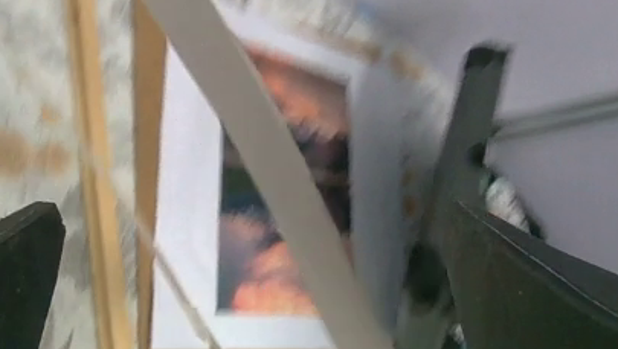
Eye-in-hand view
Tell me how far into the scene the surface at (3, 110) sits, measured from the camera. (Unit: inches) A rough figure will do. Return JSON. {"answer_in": 20}
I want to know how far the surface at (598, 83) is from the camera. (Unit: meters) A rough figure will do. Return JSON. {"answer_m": 1.00}
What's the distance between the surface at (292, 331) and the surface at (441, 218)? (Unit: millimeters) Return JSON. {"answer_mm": 197}
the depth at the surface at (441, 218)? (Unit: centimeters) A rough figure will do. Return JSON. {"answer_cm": 64}
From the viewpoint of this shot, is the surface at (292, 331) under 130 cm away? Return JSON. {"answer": true}
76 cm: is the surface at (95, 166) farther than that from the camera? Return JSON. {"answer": false}
